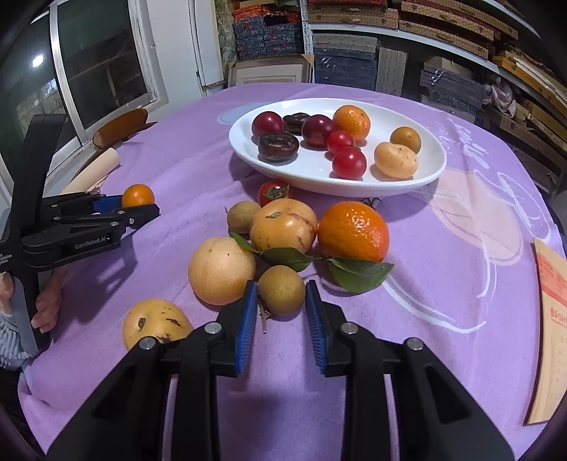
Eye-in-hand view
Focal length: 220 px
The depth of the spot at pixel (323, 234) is 13 centimeters.
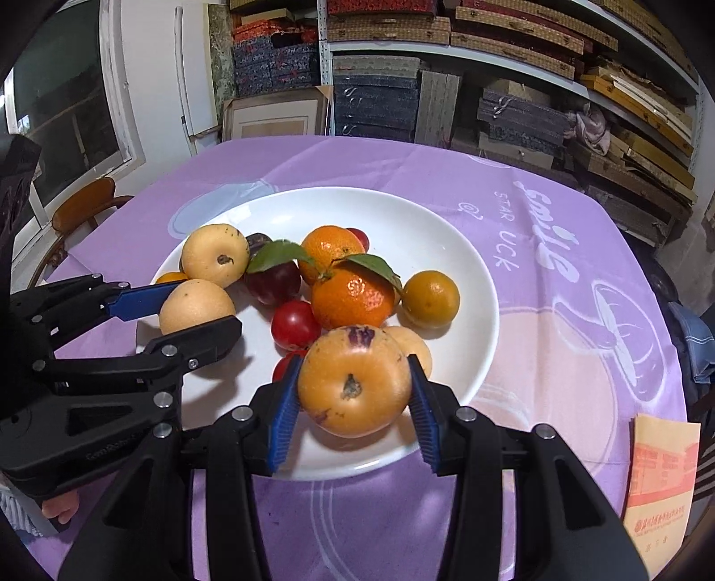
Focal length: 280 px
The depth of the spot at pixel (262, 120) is 113 centimeters.
